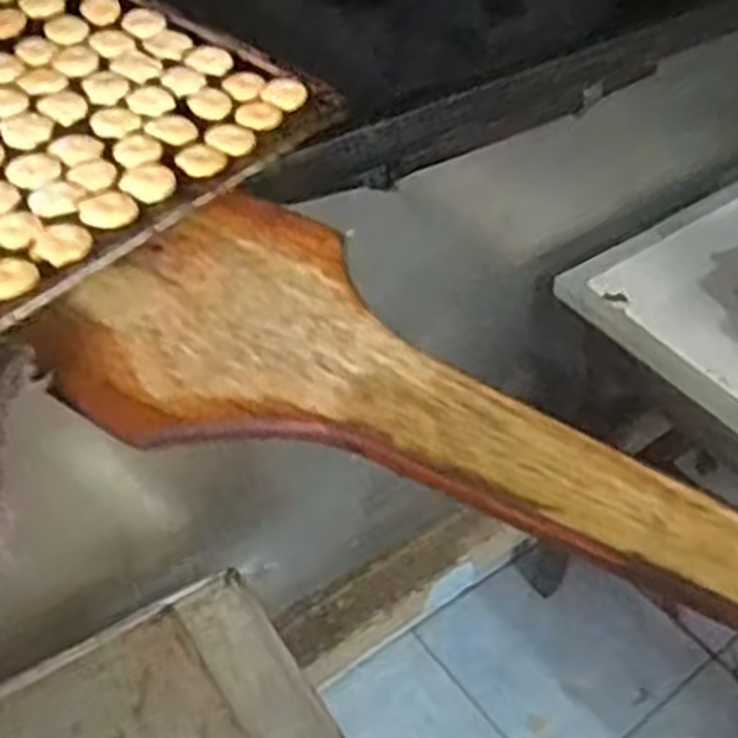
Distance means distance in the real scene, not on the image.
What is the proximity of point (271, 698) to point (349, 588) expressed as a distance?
0.470m

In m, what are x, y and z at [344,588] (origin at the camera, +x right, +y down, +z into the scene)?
(-0.037, 0.362, 1.727)

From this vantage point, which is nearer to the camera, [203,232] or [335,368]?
[335,368]

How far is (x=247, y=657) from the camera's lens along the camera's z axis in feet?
4.304

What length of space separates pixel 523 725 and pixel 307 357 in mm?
1398

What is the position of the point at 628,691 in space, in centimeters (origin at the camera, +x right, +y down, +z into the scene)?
(47.5, 58.5, 184.6)

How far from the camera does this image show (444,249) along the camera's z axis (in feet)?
5.274

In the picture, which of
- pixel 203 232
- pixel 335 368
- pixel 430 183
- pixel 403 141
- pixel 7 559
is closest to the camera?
pixel 7 559

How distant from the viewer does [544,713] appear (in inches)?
71.38

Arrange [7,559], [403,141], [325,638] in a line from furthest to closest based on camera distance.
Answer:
1. [325,638]
2. [403,141]
3. [7,559]

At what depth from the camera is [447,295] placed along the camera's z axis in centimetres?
163.6

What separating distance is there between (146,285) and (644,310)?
1002mm

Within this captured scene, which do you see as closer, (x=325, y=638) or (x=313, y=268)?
(x=313, y=268)

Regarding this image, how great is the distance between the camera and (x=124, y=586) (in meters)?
1.448

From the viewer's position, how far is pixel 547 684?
184.1 cm

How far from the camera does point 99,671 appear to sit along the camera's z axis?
51.04 inches

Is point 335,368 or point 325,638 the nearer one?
point 335,368

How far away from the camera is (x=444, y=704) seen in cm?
181.7

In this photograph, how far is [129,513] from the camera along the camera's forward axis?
4.733 ft

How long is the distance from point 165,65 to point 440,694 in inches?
53.57

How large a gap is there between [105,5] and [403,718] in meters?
1.362

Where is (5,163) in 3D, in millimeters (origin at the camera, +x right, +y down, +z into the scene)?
(-237, -136, 678)

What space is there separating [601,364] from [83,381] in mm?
1121
